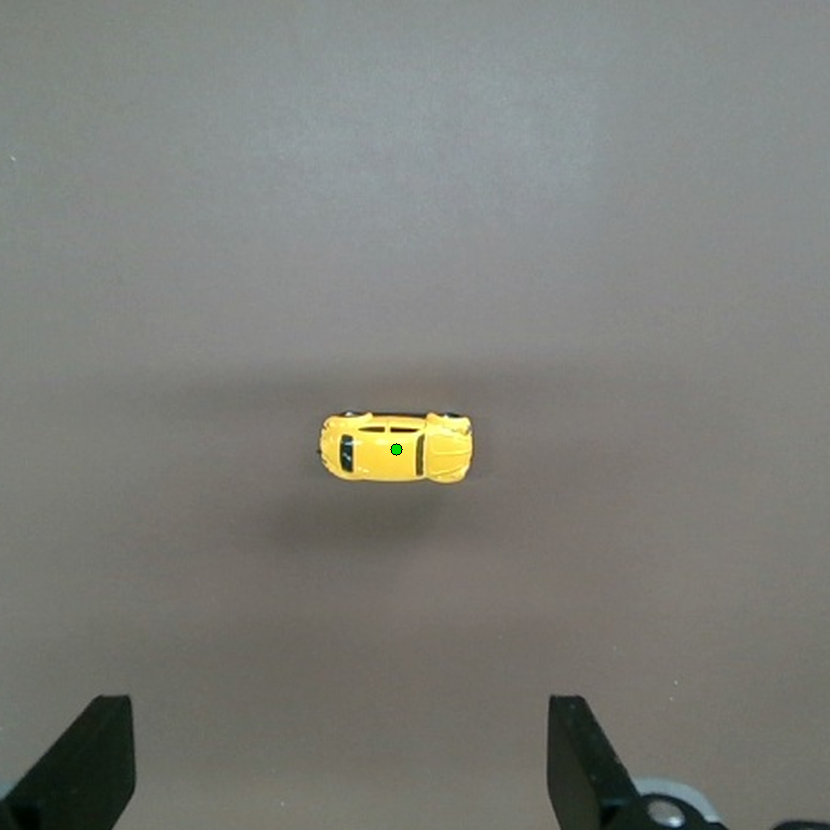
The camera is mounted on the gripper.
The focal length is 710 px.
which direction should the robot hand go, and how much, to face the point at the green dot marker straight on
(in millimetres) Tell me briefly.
Just 16 millimetres right and 31 millimetres up.

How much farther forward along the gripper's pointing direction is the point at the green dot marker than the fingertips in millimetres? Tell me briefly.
310 millimetres more.

